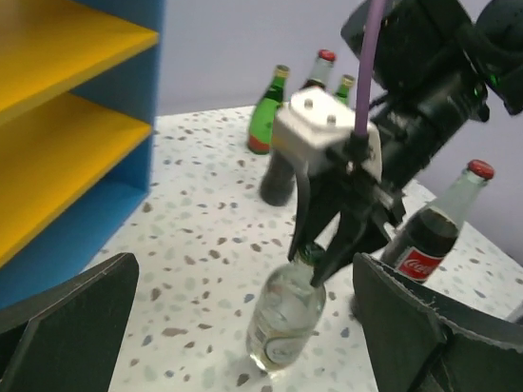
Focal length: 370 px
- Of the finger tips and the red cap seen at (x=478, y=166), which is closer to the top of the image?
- The red cap seen at (x=478, y=166)
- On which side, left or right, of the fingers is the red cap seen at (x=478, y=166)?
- Right
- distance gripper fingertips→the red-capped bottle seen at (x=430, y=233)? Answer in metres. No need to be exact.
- 0.34m
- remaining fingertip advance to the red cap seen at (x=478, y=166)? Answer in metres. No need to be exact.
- 0.20m
